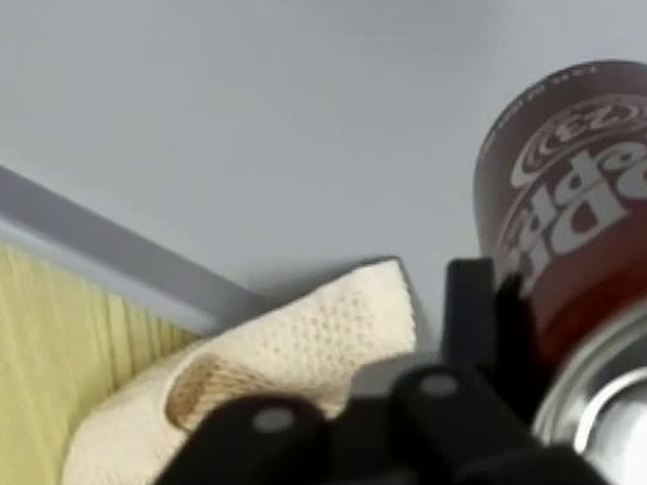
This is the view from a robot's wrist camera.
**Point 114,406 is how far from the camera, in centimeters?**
45.7 cm

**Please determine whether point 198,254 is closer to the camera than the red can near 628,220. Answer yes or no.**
no

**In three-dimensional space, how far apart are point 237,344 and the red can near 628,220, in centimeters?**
29.7 cm

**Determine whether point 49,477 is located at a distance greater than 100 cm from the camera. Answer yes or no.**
no

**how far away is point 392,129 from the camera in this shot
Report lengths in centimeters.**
38.0 cm

